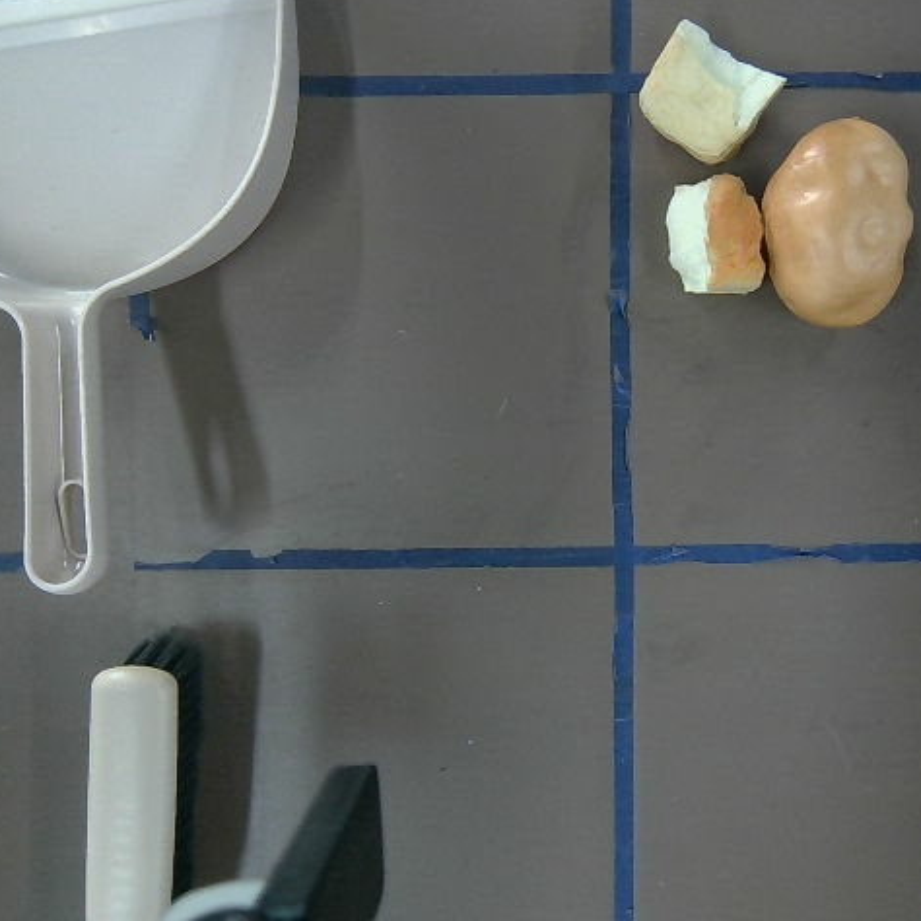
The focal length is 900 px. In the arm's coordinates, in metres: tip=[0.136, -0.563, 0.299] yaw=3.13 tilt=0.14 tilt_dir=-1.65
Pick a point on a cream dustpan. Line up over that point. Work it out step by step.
Cream dustpan: at (125, 115)
Where the gripper would land: (602, 583)
Gap right in the picture ≈ -0.235 m
Gap up in the picture ≈ 0.241 m
Picture right, in the arm's axes = (cos(yaw), sin(yaw)) = (cos(3.13), sin(3.13)) = (-1.000, 0.012)
Picture up, in the arm's axes = (-sin(yaw), cos(yaw)) = (-0.012, -1.000)
Move = gap right × picture right + gap up × picture up = -0.235 × (-1.000, 0.012) + 0.241 × (-0.012, -1.000) = (0.232, -0.244) m
Target = tip + move = (0.136, -0.563) + (0.232, -0.244) = (0.368, -0.807) m
Length of the move = √(0.232² + (-0.244)²) = 0.337 m
Already lined up (within 0.02 m)? 0.337 ≥ 0.02, so no
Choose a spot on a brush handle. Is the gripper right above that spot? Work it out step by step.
Brush handle: at (135, 698)
Where the gripper would land: (602, 583)
Gap right in the picture ≈ -0.215 m
Gap up in the picture ≈ -0.041 m
Picture right, in the arm's axes = (cos(yaw), sin(yaw)) = (cos(3.13), sin(3.13)) = (-1.000, 0.012)
Picture up, in the arm's axes = (-sin(yaw), cos(yaw)) = (-0.012, -1.000)
Move = gap right × picture right + gap up × picture up = -0.215 × (-1.000, 0.012) + (-0.041) × (-0.012, -1.000) = (0.215, 0.038) m
Target = tip + move = (0.136, -0.563) + (0.215, 0.038) = (0.351, -0.525) m
Length of the move = √(0.215² + 0.038²) = 0.218 m
Lined up (within 0.02 m)? 0.218 ≥ 0.02, so no
